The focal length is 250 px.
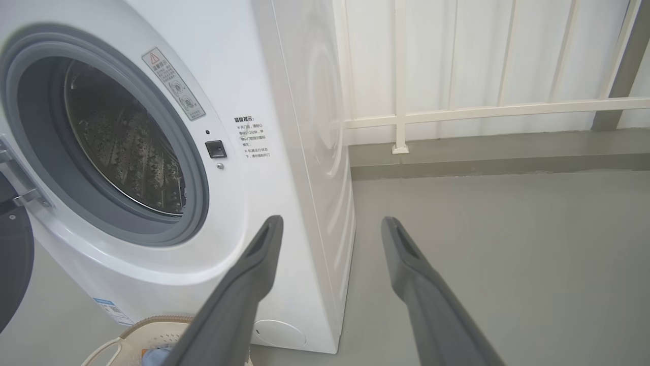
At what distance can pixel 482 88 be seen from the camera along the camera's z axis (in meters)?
0.861

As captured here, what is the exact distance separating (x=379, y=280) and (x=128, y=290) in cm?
54.5

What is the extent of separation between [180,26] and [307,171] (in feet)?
0.635

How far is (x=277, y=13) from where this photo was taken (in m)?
0.232

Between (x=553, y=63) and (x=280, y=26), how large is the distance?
991mm

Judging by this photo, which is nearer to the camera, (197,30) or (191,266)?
(197,30)

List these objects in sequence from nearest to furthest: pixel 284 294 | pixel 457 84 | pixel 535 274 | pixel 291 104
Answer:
pixel 291 104
pixel 284 294
pixel 535 274
pixel 457 84

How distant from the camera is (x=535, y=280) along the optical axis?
0.542m

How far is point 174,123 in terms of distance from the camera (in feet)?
0.950

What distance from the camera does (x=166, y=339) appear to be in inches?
18.87

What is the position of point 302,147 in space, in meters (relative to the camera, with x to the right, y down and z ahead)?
(-0.028, -0.042, 0.304)

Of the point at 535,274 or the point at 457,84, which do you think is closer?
the point at 535,274

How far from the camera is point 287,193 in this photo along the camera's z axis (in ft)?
0.940

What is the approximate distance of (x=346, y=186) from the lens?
0.612m

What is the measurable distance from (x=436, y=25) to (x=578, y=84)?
1.742 ft

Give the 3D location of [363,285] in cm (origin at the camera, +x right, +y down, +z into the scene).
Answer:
(9.3, 25.8, 61.7)

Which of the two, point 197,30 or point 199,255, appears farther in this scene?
point 199,255

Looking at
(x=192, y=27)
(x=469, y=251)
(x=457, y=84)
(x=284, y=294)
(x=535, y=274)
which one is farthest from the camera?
(x=457, y=84)

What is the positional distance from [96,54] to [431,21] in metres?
0.870

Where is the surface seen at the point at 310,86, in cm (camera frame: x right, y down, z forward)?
(-2.1, -12.6, 33.0)

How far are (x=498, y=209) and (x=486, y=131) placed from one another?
1.280ft

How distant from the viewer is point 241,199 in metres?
0.319

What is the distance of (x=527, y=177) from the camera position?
2.749ft
